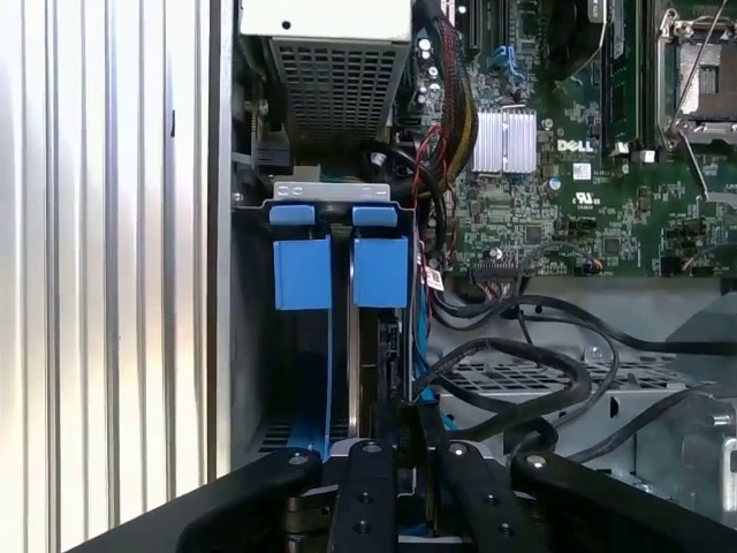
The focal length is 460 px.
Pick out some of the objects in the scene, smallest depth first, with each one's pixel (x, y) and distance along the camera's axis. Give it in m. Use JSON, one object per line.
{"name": "silver heatsink", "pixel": [340, 66], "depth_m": 0.186}
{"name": "black cable", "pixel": [655, 410], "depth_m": 0.220}
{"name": "black cable", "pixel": [547, 439], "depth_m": 0.230}
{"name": "black cable", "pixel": [397, 154], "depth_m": 0.237}
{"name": "black cable", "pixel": [609, 379], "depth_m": 0.240}
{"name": "black cable", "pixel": [451, 126], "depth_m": 0.248}
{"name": "black cable", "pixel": [403, 190], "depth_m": 0.248}
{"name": "black cable", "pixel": [471, 123], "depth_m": 0.248}
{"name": "silver heatsink", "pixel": [507, 142], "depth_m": 0.310}
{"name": "black cable", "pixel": [531, 257], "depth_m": 0.317}
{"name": "black cable", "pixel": [439, 317], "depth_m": 0.321}
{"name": "green motherboard", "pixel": [603, 182], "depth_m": 0.322}

